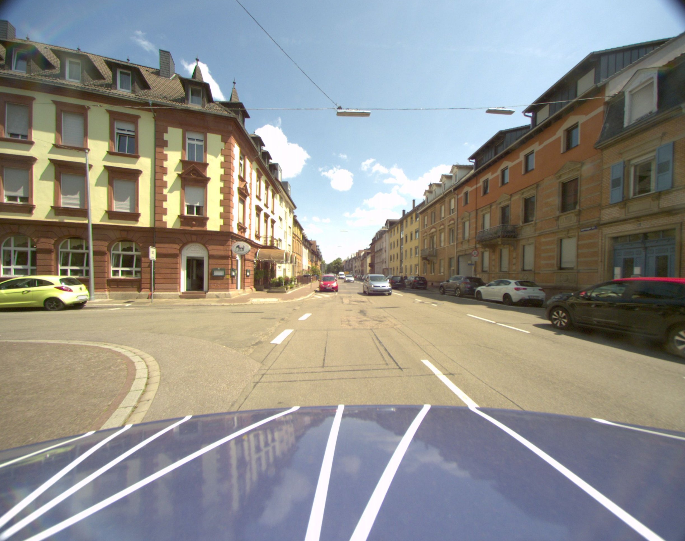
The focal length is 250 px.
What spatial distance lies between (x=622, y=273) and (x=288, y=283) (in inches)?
795

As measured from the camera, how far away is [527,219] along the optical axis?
17.8m

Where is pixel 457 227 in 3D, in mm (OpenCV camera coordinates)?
(12071, -4513, 26882)

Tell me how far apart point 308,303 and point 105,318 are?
8815mm

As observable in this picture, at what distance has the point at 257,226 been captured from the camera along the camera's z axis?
22808 mm

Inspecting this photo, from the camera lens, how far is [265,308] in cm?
1279

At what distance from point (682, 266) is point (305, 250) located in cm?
5097

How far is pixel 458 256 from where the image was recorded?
87.2 feet

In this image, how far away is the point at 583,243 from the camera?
13479 millimetres

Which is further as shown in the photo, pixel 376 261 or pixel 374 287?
pixel 376 261

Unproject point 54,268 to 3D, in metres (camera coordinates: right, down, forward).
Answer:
(-15.64, -0.10, 13.74)

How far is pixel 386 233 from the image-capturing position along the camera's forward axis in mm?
60732

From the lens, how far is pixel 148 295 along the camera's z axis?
1484 centimetres

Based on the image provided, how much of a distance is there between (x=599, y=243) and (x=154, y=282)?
2391 centimetres

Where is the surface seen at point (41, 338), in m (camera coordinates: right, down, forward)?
(-8.26, 1.86, 6.88)

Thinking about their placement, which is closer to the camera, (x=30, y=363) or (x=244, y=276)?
(x=30, y=363)

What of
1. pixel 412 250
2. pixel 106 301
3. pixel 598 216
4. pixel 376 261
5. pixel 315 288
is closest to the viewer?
pixel 598 216

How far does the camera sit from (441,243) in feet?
103

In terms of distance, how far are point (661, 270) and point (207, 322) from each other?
1789 cm

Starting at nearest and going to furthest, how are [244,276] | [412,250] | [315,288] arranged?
1. [244,276]
2. [315,288]
3. [412,250]

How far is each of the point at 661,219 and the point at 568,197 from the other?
193 inches

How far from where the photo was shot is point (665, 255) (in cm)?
1032

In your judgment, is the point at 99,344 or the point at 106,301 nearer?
the point at 99,344
